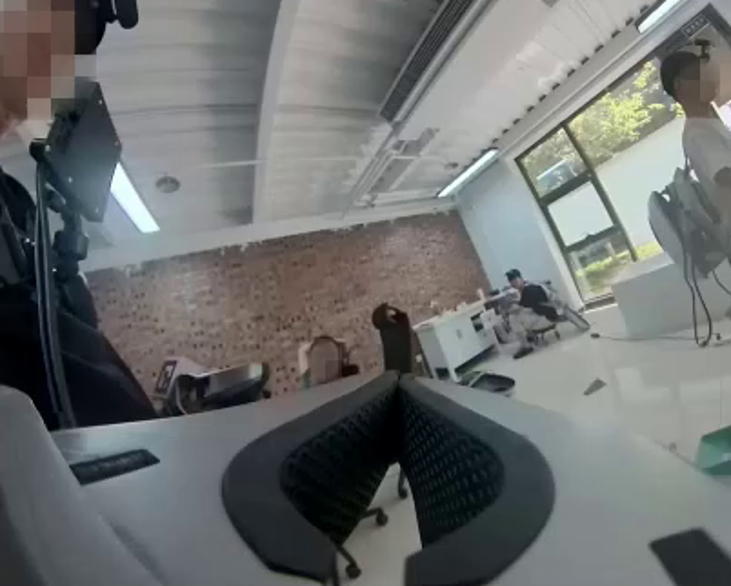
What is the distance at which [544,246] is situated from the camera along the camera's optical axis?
215.36 inches

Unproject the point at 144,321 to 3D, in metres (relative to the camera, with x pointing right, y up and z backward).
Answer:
(-3.857, -0.636, -4.271)

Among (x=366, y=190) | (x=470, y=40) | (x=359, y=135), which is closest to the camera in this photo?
(x=470, y=40)

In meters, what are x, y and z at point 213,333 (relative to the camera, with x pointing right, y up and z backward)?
(-2.673, -0.785, -4.690)

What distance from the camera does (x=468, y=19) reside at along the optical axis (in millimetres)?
1730

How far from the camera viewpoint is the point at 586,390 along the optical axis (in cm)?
261.9

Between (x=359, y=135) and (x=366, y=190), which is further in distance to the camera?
(x=366, y=190)

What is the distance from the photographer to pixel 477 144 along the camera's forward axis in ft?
17.755

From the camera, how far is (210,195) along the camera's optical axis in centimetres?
427.6

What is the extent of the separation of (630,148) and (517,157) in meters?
2.736

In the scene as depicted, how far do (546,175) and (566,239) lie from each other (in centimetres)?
161.4

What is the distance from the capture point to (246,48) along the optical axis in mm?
1960

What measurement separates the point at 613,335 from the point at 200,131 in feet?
21.955

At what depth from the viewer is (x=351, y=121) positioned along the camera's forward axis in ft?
11.776

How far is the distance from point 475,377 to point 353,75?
4740 mm

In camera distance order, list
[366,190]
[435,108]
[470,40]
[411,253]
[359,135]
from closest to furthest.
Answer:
[470,40] → [435,108] → [359,135] → [366,190] → [411,253]

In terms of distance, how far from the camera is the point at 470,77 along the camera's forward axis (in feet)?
8.435

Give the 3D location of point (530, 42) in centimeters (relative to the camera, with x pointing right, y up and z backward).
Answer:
(239.2, 358.9, -254.4)

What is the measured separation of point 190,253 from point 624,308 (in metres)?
7.218

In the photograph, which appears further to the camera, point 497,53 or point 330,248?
point 330,248

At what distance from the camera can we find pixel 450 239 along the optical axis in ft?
23.271

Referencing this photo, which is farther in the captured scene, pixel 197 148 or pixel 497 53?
pixel 197 148

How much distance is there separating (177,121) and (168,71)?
71.8cm
